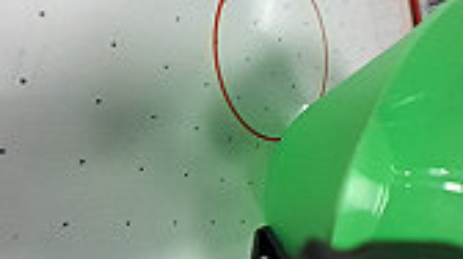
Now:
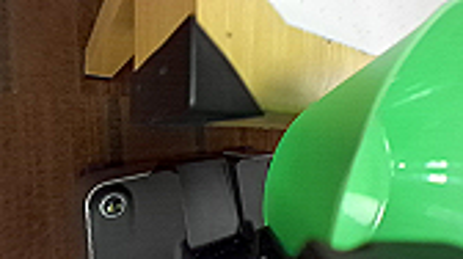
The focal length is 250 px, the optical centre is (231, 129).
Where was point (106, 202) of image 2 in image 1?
out of view
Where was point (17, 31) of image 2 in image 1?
out of view
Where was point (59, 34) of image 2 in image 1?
out of view
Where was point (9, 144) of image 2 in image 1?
out of view
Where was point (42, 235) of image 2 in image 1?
out of view
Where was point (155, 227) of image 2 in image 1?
out of view
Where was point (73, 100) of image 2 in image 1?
out of view
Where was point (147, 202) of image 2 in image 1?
out of view
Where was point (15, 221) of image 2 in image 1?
out of view
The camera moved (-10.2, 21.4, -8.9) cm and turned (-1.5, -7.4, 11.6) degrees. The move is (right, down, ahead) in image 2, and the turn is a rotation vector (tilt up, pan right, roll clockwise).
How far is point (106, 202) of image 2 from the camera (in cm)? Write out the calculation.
In image 1: out of view, so can't triangulate
Depth ≈ 56.1 cm
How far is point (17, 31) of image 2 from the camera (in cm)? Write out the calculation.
In image 1: out of view, so can't triangulate
Depth ≈ 72.4 cm
